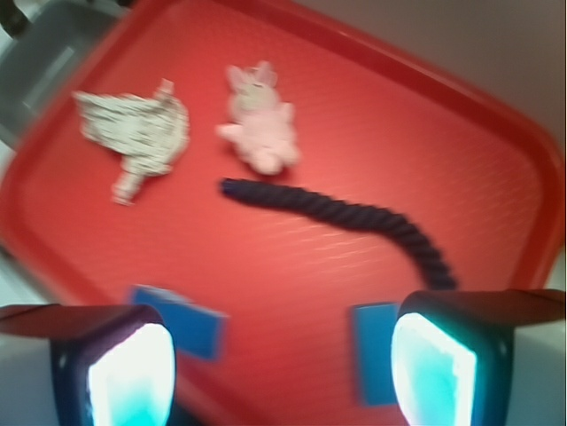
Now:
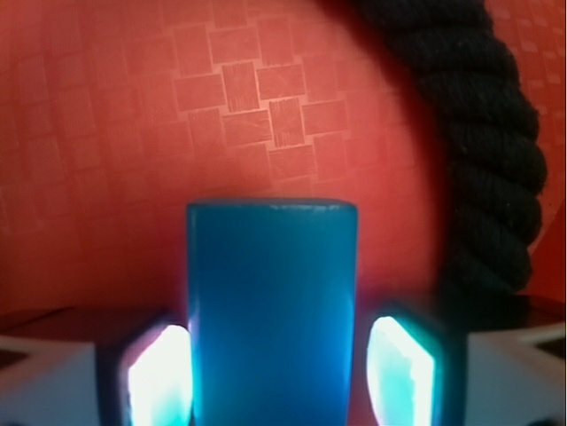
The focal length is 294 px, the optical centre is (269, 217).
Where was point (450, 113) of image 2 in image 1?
[418, 254]
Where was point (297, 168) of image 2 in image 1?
[372, 276]
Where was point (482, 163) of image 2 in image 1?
[432, 268]
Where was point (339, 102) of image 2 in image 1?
[382, 253]
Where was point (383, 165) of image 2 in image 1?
[401, 272]
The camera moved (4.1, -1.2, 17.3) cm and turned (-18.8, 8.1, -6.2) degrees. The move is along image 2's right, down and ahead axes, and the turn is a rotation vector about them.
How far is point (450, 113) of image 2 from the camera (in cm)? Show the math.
Match in image 1: (418, 254)
Lens distortion: too large to triangulate
Depth by eye ≈ 6.9 cm
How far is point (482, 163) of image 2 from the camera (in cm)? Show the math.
Match in image 1: (432, 268)
Lens distortion: too large to triangulate
Depth by eye ≈ 6.9 cm
